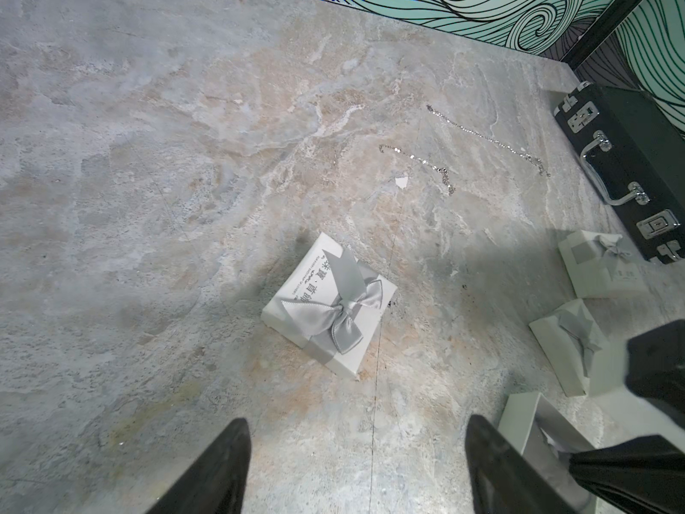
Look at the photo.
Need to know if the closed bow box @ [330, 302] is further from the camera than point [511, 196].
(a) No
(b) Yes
a
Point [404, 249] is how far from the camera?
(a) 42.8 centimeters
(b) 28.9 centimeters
b
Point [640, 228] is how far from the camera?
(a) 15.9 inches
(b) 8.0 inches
a
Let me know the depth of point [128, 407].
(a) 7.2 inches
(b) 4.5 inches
a
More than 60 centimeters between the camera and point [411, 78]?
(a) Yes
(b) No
b
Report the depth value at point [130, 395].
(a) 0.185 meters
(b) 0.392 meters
a
